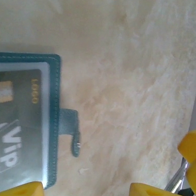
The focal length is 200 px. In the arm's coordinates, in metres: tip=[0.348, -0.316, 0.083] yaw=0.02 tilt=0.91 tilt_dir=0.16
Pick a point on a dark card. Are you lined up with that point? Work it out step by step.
Dark card: pixel (0, 126)
Spot straight below the gripper: (17, 154)
Offset right in the image ≈ -0.009 m
Offset up in the image ≈ 0.022 m
Image right, in the arm's axes = (cos(yaw), sin(yaw)) = (cos(0.02), sin(0.02)) = (1.000, 0.020)
Image up, in the arm's axes = (-sin(yaw), cos(yaw)) = (-0.020, 1.000)
Move = offset right · image right + offset up · image up = -0.009 · (1.000, 0.020) + 0.022 · (-0.020, 1.000) = (-0.009, 0.022) m
New position = tip + move = (0.348, -0.316) + (-0.009, 0.022) = (0.339, -0.294) m
Distance to move = √((-0.009)² + 0.022²) = 0.024 m
Lined up (within 0.02 m)? 0.024 ≥ 0.02, so no
